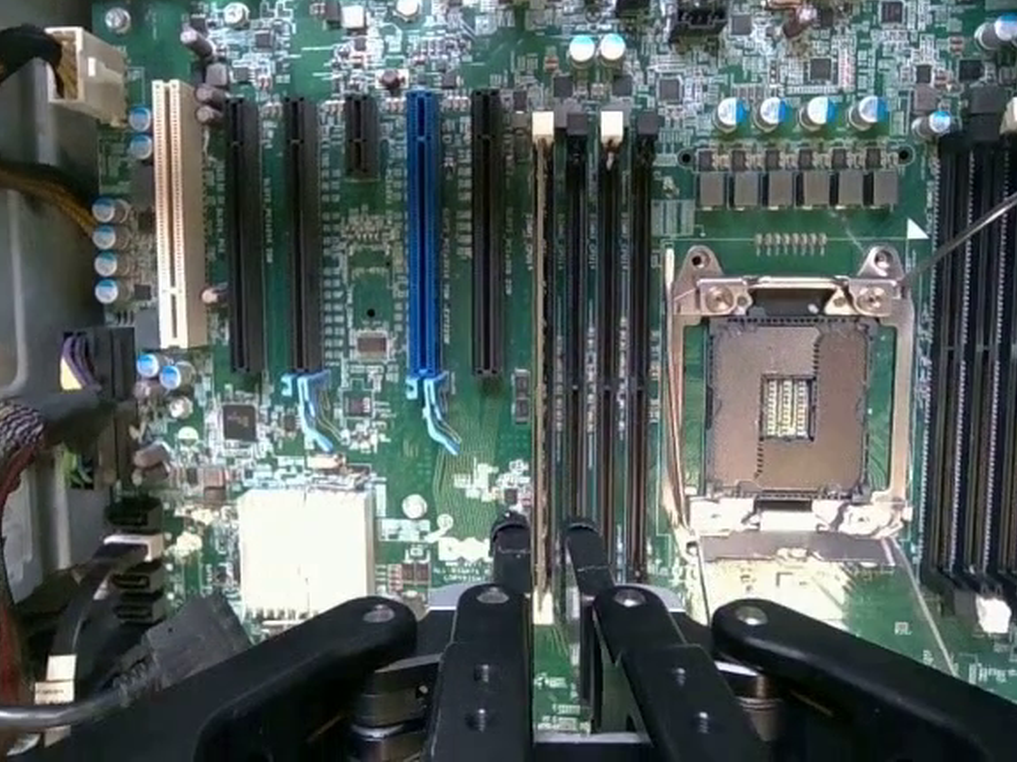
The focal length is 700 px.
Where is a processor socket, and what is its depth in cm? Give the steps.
Position in the image: (787, 389)
Edge pixels: (787, 533), (791, 277)
Apparent span = √((791 − 787)² + (533 − 277)²) = 256 px
Real span ≈ 8.2 cm
Depth = focal length × real span ÷ apparent span = 700 × 8.2 ÷ 256 = 22.4 cm
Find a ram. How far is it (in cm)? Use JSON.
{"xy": [542, 356], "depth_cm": 22.6}
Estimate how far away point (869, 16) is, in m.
0.21
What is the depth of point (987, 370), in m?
0.21
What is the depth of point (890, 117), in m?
0.21
